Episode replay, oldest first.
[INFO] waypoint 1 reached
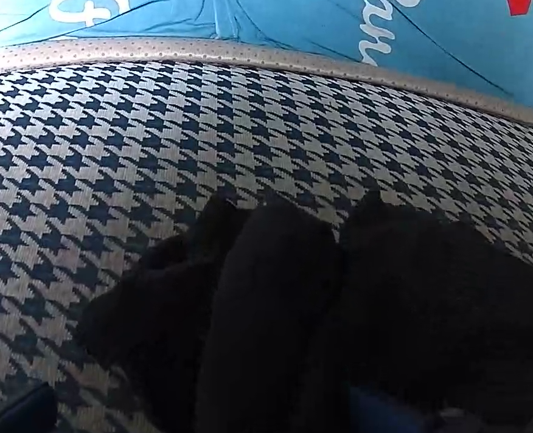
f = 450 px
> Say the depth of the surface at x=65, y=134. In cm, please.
29.0
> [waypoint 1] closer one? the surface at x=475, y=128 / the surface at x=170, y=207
surface at x=170, y=207
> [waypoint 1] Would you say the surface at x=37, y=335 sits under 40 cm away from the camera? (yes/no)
yes
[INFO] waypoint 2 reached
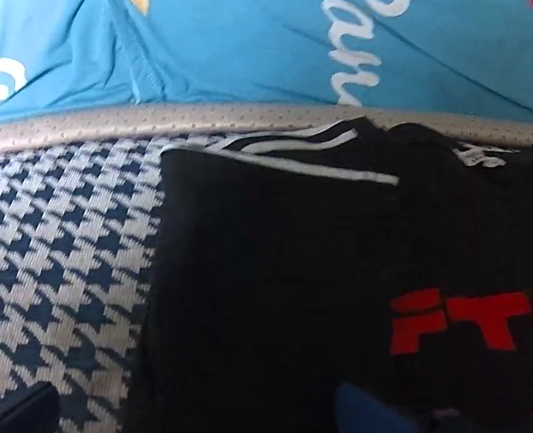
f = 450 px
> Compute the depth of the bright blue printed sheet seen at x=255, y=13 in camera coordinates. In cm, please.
30.0
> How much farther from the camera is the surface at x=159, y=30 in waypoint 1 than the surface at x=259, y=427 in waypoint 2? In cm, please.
26.0
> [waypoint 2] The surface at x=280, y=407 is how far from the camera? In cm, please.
14.1
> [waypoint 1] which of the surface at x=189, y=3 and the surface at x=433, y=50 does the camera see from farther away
surface at x=433, y=50
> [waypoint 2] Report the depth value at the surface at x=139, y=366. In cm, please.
14.9
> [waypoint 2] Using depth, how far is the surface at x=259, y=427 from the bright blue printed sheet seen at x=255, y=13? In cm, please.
26.9
